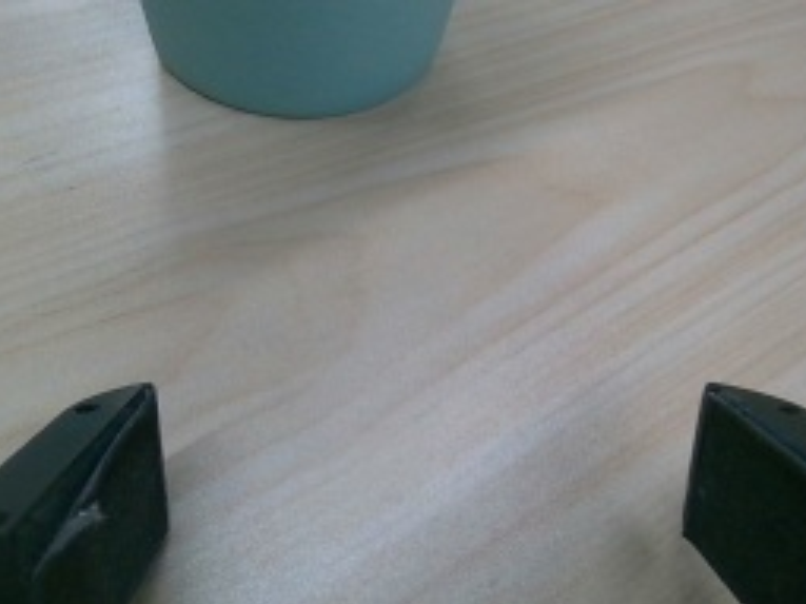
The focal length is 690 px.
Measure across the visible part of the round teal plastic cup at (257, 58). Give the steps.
True size ~ 6.0 cm
Opposite edges: (162, 58), (431, 58)
Size in pixels = 431 - 162 = 269 px
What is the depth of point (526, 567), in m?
0.107
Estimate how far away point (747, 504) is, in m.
0.082
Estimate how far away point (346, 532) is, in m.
0.107
